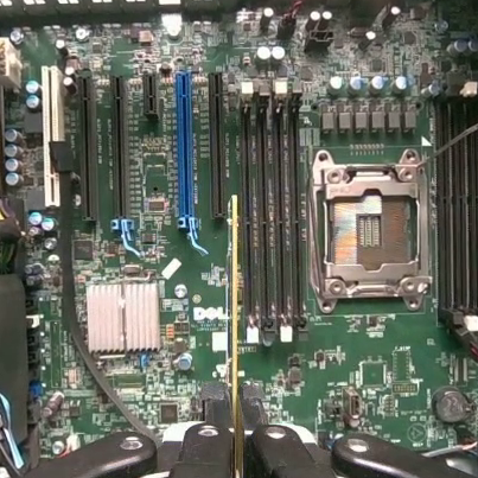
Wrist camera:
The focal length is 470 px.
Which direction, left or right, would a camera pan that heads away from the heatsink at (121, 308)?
right
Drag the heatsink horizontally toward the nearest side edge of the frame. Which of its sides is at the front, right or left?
left
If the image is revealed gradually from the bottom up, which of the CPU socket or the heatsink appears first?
the heatsink
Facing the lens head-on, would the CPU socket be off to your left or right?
left
